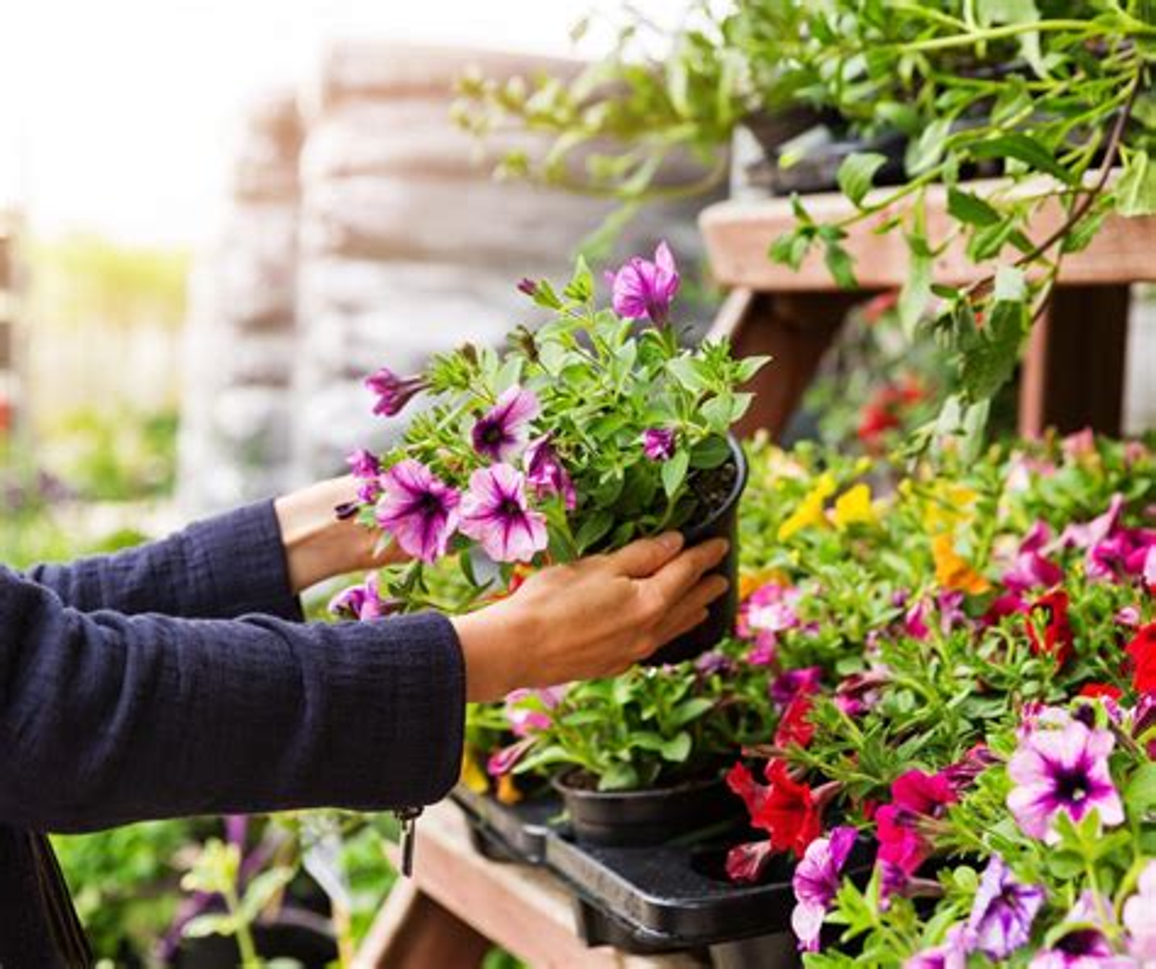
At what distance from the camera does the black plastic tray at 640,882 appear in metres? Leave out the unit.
1.56

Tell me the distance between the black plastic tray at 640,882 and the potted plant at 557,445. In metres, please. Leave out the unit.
0.29

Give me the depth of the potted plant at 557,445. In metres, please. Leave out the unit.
1.46

